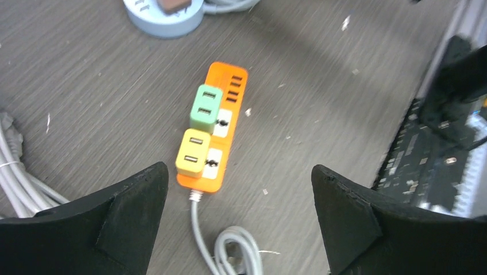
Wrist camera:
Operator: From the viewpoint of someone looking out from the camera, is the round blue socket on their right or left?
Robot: left
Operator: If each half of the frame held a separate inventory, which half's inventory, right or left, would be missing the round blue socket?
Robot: right
